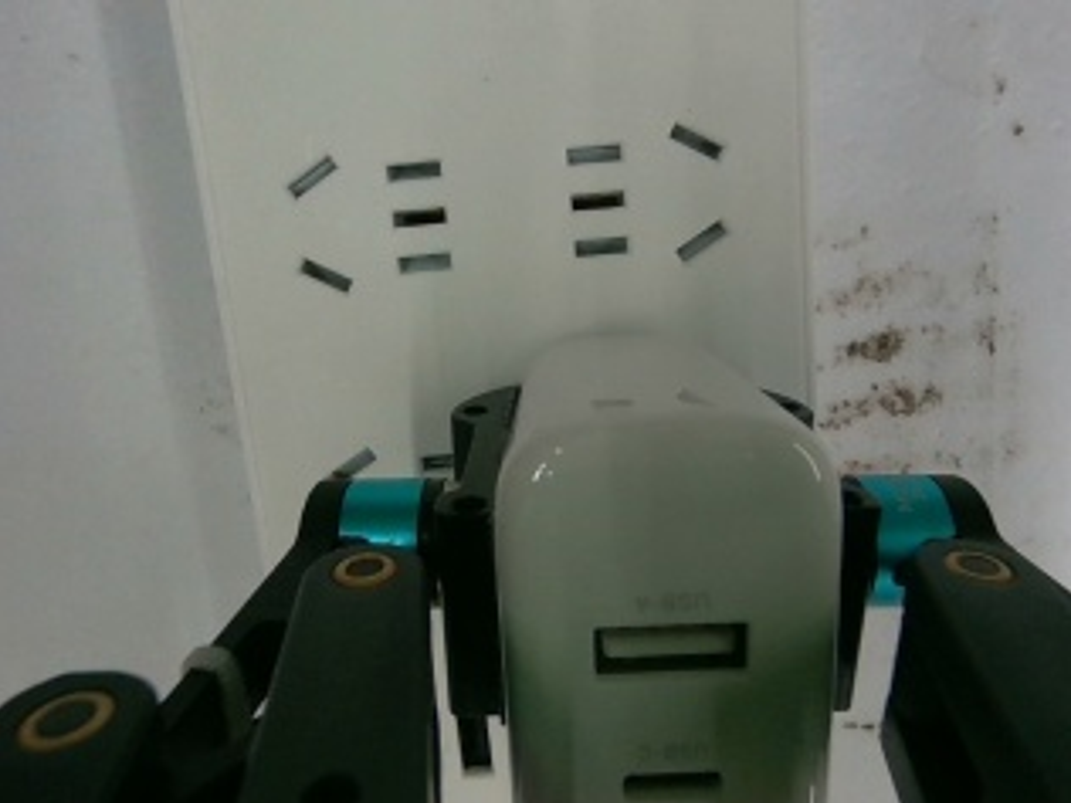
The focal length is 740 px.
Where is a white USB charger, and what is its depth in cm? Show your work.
Location: (659, 594)
Endpoints: (496, 574), (838, 574)
Size in pixels = 838 - 496 = 342 px
True size ≈ 2.9 cm
Depth = focal length · true size / size in pixels = 740 · 2.9 / 342 = 6.3 cm
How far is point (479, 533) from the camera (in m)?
0.07
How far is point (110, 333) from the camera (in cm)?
13.6
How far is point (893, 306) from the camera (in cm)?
13.6
